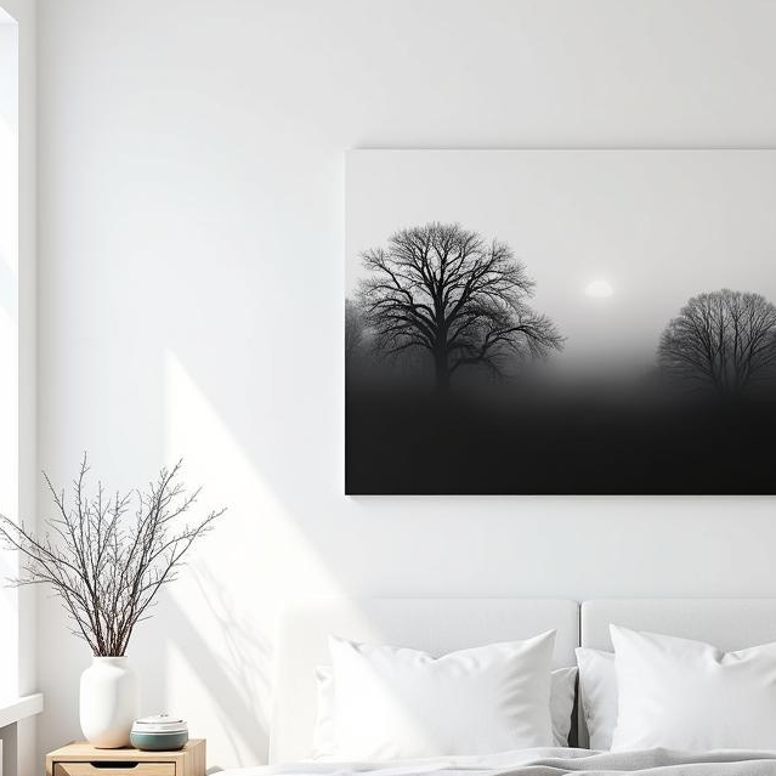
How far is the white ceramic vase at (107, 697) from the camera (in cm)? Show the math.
Edge pixels: (107, 656), (107, 749)
Actual size: about 28.4 cm
Size in pixels = 749 - 656 = 93 px
Focal length: about 1330 px
Distance = focal length * actual size / size in pixels = 1330 * 28.4 / 93 = 406.2 cm
